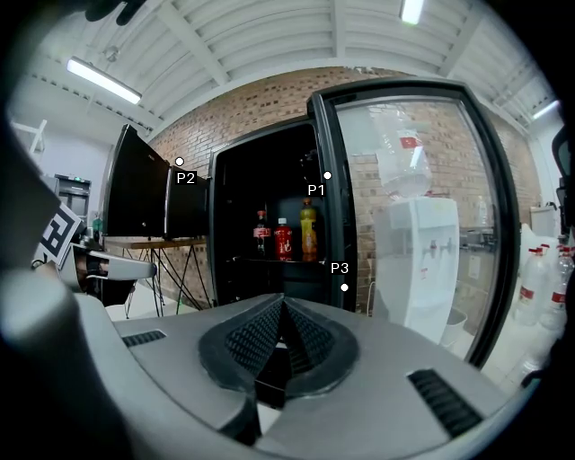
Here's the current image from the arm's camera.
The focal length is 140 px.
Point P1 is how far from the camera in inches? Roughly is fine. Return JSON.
{"value_in": 8}

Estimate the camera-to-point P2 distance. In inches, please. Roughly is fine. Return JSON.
{"value_in": 50}

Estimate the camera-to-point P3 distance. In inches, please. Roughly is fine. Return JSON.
{"value_in": 8}

